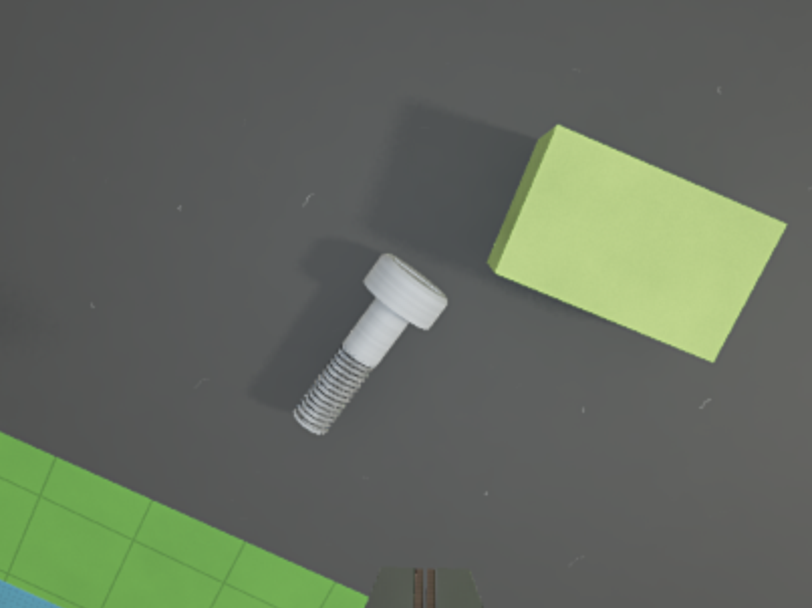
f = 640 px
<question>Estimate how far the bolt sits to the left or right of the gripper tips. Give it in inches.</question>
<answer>left: 0.8</answer>
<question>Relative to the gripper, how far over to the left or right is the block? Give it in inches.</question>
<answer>right: 2.6</answer>
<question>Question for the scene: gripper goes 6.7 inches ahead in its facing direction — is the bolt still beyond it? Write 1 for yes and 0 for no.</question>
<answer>0</answer>
